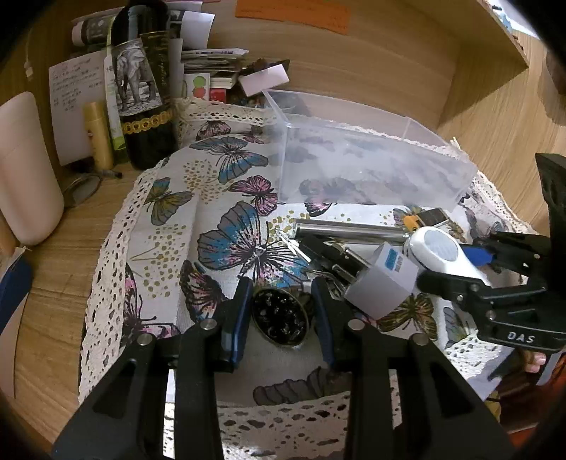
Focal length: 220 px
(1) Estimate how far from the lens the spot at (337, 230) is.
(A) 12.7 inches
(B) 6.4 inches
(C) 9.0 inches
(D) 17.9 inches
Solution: B
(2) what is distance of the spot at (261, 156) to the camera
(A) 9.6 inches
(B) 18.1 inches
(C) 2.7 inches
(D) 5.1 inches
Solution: A
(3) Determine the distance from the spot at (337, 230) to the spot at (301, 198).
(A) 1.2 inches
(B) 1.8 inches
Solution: B
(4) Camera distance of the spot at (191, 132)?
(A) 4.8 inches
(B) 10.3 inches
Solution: B
